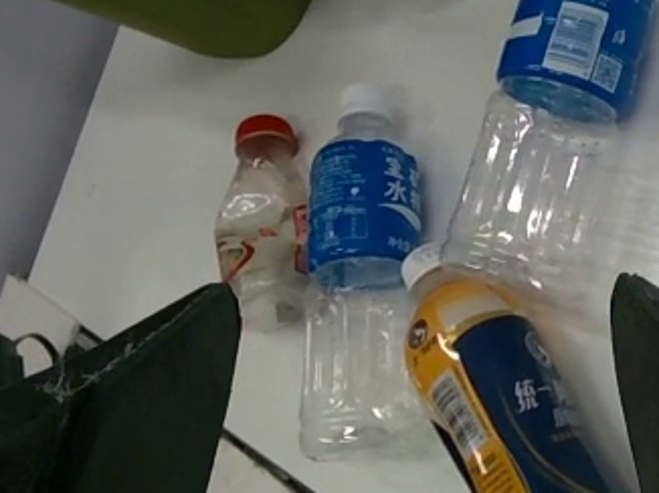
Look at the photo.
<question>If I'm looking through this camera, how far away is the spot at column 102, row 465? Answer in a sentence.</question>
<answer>The distance from the camera to the spot at column 102, row 465 is 0.097 metres.</answer>
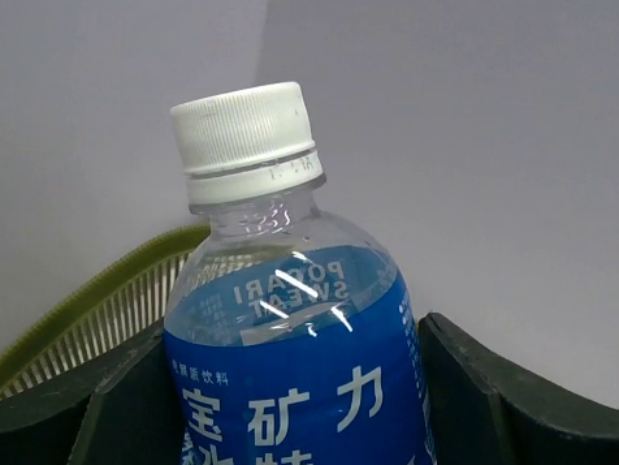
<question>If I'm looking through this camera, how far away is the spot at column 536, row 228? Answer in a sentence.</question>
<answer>The distance from the camera to the spot at column 536, row 228 is 0.510 metres.</answer>
